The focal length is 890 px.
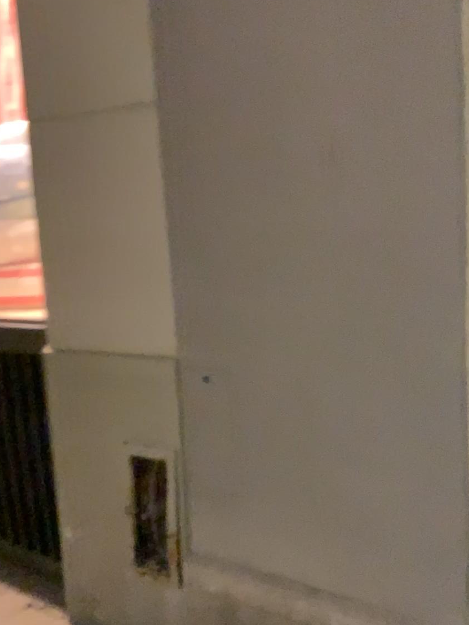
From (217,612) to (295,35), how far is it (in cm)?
118

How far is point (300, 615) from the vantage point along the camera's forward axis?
1726mm

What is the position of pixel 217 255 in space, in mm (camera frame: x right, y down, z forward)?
(-34, -116, 1808)

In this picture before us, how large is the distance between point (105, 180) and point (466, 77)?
34.7 inches

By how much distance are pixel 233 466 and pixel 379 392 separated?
41 centimetres

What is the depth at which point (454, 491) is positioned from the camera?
150 centimetres

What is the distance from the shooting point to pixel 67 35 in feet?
6.56

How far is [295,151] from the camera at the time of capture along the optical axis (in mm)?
1651

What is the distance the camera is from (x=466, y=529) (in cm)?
150

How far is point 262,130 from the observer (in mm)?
1699

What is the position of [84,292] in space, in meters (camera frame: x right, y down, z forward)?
(-0.35, -0.05, 2.08)

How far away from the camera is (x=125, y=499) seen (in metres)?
2.06

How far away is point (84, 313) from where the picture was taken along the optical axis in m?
2.08

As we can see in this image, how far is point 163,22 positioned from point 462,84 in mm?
704

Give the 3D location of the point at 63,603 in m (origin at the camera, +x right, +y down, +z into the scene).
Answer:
(-0.43, 0.73, 2.21)

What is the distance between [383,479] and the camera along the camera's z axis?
1.60m
